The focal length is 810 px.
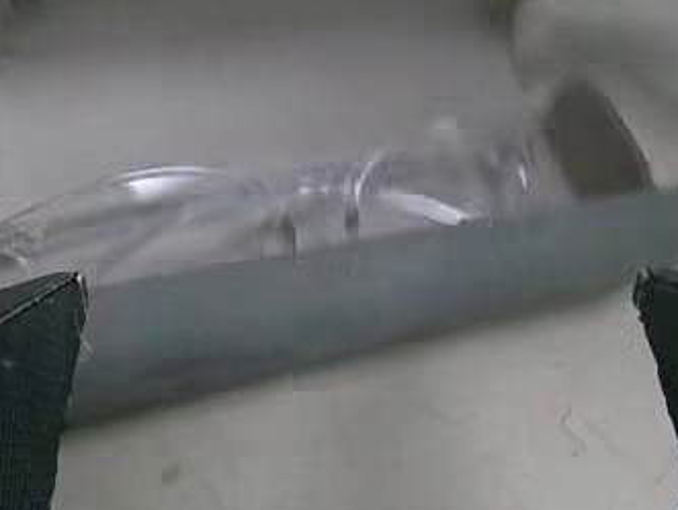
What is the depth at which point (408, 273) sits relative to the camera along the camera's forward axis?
0.537 ft

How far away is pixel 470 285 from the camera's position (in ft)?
0.56

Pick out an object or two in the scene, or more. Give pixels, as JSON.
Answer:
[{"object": "glasses", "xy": [275, 205]}]

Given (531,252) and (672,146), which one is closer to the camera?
(531,252)

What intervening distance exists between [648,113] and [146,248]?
0.598ft

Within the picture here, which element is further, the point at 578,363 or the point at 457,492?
the point at 578,363

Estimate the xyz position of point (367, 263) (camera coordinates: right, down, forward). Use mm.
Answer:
(6, 1, 161)

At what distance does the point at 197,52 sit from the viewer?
0.660ft

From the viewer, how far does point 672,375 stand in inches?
3.66

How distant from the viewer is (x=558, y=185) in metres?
0.22

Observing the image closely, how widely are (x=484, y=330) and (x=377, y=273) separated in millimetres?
42

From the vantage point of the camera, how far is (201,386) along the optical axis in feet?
0.52

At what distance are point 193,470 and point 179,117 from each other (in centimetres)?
8.8

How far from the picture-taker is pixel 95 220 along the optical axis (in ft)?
0.58

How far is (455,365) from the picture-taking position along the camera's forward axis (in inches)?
7.20

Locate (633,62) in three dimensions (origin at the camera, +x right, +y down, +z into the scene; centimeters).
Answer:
(10.8, -7.1, 29.9)

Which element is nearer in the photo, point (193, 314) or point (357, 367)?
point (193, 314)

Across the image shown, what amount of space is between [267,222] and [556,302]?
67mm
